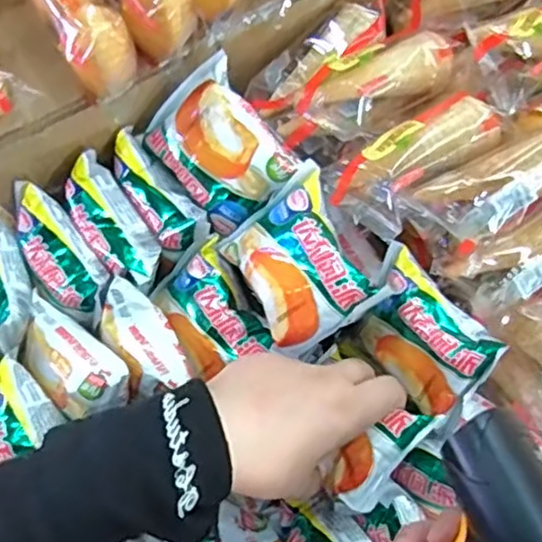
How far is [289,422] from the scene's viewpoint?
311mm

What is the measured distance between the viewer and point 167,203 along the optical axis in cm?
43.7

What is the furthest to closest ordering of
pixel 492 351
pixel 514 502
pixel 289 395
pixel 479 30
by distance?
pixel 479 30 → pixel 492 351 → pixel 289 395 → pixel 514 502

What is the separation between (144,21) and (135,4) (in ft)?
0.04

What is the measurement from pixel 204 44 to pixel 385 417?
0.25 m

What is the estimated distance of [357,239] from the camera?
1.525ft

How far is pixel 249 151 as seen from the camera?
40.5 cm

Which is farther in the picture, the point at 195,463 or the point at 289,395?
the point at 289,395

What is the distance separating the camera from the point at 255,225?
0.40 meters

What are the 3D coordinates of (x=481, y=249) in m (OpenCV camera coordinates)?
(0.120, -0.012, 0.382)

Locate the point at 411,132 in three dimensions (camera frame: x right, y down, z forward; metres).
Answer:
(0.083, -0.082, 0.400)

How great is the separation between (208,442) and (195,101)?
21.7 centimetres

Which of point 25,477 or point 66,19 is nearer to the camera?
point 25,477

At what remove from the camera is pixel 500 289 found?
42.0cm

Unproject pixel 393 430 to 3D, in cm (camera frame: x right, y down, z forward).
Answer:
(6.7, 8.7, 36.4)

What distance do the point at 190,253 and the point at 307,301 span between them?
92mm

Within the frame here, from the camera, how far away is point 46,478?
27.6 cm

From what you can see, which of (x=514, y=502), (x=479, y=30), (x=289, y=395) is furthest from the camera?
(x=479, y=30)

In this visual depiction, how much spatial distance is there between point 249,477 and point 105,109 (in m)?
0.24

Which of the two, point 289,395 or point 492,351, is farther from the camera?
point 492,351

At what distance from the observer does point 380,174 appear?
1.304ft

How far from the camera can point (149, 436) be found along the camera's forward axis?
0.28 meters
